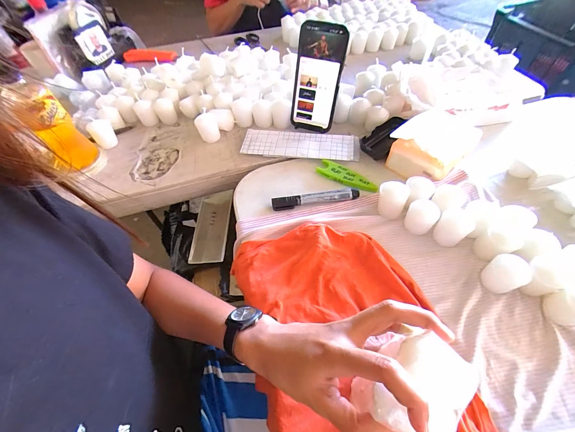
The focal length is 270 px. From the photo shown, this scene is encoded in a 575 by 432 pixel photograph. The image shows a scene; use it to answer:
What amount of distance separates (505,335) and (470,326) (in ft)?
0.134

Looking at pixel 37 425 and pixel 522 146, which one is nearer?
pixel 37 425

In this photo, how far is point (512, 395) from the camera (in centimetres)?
26.6

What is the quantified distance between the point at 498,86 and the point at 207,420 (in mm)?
782

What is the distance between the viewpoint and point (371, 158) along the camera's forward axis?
0.470m

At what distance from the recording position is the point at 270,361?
0.763 ft

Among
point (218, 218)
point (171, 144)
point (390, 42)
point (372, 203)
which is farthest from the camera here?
point (218, 218)

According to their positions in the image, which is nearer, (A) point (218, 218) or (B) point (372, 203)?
(B) point (372, 203)

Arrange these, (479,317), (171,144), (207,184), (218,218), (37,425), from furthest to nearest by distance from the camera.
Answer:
(218,218) → (171,144) → (207,184) → (479,317) → (37,425)

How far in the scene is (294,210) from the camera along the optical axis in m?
0.409

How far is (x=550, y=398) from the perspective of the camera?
0.264 meters

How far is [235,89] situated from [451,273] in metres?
0.490

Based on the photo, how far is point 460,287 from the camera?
1.091 feet

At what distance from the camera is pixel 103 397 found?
207 mm

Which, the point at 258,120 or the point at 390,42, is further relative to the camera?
the point at 390,42

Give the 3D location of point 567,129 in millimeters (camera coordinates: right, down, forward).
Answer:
(603, -186, 573)

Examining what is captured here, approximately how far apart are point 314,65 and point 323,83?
3.2 centimetres

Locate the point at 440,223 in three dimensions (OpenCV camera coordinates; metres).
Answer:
(0.203, 0.010, 0.352)

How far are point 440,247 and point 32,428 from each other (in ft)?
1.408

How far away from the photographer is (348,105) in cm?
51.7

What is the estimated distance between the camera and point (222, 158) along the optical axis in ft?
1.595

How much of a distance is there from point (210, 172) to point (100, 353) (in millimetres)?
313

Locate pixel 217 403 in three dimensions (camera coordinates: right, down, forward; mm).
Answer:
(-103, 273, 388)
